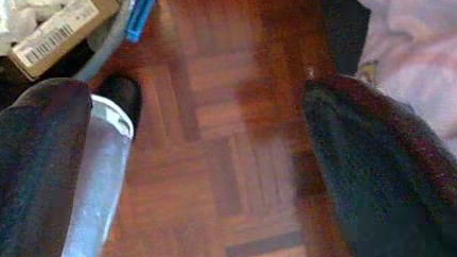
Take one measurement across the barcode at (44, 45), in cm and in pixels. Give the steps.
Actual size ≈ 5.6 cm
Edges: (28, 60), (69, 25)
Size in pixels = sqrt((69 - 28)^2 + (60 - 25)^2) = 54 px
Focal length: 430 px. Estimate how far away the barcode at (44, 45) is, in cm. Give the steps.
Distance = focal length * actual size / size in pixels = 430 * 5.6 / 54 = 44.6 cm
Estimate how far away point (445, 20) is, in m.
0.303
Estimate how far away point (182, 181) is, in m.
0.650
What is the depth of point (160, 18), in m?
0.621
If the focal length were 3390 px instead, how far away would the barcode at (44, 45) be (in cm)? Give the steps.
Distance = focal length * actual size / size in pixels = 3390 * 5.6 / 54 = 351.6 cm
